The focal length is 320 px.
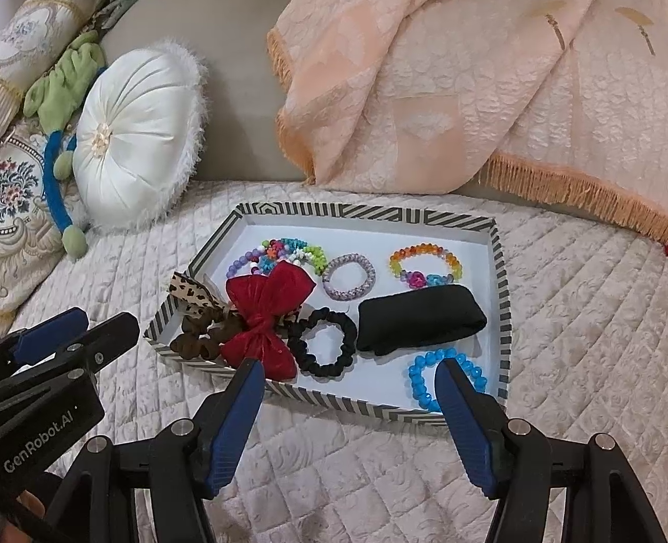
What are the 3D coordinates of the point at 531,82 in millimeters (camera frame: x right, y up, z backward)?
(229, 226, -269)

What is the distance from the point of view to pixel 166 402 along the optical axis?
10.02 inches

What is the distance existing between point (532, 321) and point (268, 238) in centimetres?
32.5

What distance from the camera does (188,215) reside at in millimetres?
501

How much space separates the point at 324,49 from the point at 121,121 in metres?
0.374

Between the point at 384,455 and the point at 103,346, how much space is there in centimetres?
19.6

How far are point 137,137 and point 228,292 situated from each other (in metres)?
0.372

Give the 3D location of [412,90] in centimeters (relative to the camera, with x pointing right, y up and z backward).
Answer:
(10.0, 23.8, -35.6)

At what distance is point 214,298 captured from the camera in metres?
0.308

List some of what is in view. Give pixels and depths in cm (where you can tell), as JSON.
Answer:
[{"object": "black scrunchie", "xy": [325, 342], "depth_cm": 28.2}, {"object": "blue bead bracelet", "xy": [417, 378]}, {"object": "red bow", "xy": [268, 314], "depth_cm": 27.3}, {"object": "black cloth roll", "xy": [419, 319], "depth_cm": 25.0}, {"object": "striped tray", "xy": [501, 273], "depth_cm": 26.9}, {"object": "peach fringed throw", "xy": [496, 74], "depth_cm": 28.8}]

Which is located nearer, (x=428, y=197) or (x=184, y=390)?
(x=184, y=390)

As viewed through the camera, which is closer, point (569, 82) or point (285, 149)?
point (569, 82)

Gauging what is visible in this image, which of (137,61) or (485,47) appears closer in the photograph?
(485,47)

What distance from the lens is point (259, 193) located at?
0.528 metres

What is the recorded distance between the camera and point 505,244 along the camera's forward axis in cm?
33.9

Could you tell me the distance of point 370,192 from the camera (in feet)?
1.494

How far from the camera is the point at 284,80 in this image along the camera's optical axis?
0.428 metres

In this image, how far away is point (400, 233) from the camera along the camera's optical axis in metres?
0.370
